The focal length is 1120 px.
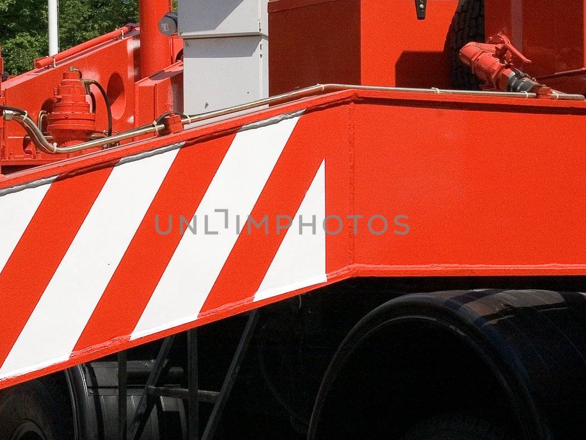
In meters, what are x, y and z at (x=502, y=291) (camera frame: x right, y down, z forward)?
(0.50, 0.17, 2.71)

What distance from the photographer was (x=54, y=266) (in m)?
2.68

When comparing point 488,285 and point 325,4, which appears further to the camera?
point 325,4

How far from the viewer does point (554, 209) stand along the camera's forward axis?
9.00 ft

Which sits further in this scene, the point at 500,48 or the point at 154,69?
the point at 154,69

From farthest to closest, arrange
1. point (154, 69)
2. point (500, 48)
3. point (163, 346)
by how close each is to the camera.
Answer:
1. point (154, 69)
2. point (163, 346)
3. point (500, 48)

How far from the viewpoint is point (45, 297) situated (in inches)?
106

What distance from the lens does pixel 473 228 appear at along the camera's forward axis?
2.70 meters

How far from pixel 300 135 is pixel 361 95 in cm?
17

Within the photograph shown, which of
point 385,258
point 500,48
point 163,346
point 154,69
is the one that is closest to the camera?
point 385,258

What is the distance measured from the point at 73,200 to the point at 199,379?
58.4 inches

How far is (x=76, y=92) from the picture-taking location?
5404mm

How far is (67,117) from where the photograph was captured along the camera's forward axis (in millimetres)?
5309

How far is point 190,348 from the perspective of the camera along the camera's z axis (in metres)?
3.72

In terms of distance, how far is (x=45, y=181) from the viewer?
8.73 ft

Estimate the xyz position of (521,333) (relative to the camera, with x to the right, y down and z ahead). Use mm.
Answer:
(500, 248, 2468)

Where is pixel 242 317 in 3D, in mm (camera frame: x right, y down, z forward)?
(-178, 347, 4005)

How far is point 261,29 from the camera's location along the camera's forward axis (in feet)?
16.4

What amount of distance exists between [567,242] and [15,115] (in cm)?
143

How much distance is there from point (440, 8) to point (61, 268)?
2.01 meters

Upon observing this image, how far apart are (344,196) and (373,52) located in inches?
58.4

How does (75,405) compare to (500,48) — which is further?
(75,405)

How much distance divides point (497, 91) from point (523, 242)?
2.15ft
